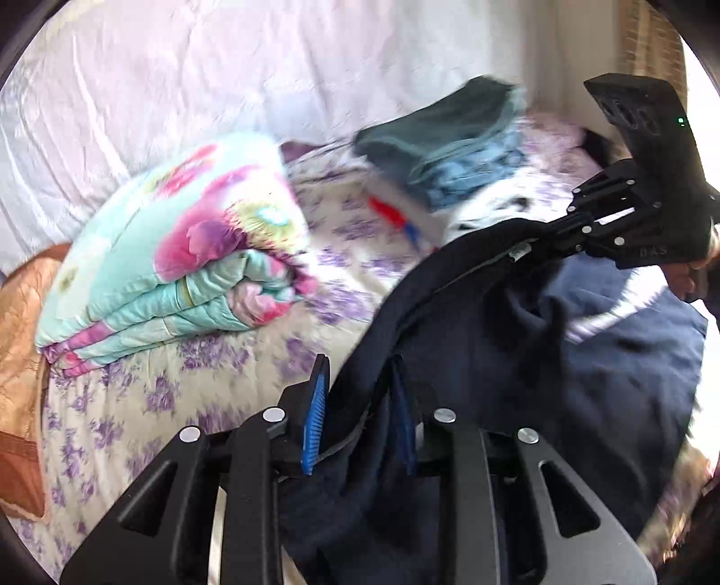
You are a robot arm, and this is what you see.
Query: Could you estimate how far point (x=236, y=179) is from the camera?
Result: 30.7 cm
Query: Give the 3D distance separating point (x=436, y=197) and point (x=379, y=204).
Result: 15.0 cm
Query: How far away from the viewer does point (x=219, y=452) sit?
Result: 6.4 cm
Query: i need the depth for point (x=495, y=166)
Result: 32.4 cm
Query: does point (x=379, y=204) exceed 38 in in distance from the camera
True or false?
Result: False
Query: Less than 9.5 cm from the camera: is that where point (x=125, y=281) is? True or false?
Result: False
